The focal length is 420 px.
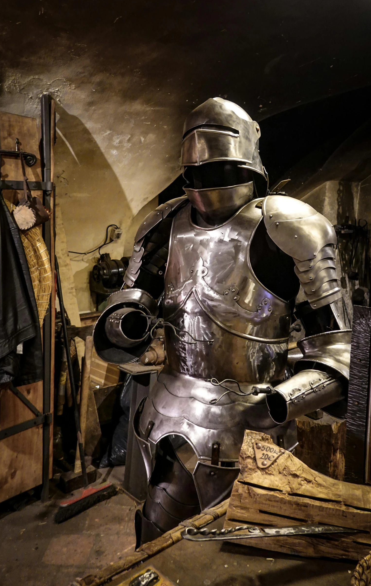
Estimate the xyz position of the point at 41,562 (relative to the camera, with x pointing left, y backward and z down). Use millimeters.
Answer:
(724, -2121, 1352)

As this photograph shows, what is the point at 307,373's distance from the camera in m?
1.41

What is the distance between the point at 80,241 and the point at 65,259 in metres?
0.22

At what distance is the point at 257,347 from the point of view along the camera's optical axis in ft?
5.31

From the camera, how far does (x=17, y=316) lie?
7.06 ft

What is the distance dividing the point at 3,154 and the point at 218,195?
1.28 metres

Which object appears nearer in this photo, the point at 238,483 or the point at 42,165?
the point at 238,483

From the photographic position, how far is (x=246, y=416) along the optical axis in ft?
5.10

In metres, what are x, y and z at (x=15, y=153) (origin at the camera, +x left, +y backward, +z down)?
(0.90, -2.25, -0.74)

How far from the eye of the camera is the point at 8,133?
2.25 m

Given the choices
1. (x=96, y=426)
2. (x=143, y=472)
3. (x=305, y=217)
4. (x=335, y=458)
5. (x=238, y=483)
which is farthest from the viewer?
(x=96, y=426)

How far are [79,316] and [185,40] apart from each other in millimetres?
1981

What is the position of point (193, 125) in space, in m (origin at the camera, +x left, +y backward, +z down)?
(-0.03, -1.73, -0.68)

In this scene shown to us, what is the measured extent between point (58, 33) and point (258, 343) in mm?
1793

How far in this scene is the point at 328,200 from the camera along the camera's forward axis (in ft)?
13.3

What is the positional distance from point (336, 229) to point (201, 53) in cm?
220

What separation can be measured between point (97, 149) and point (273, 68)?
1.30 m

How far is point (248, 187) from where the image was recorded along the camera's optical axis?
1.75 meters

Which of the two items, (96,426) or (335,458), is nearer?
(335,458)

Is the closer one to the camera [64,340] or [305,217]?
[305,217]

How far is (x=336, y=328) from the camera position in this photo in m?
1.49

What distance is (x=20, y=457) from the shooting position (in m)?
2.46

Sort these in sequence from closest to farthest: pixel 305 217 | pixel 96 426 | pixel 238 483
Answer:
pixel 238 483, pixel 305 217, pixel 96 426
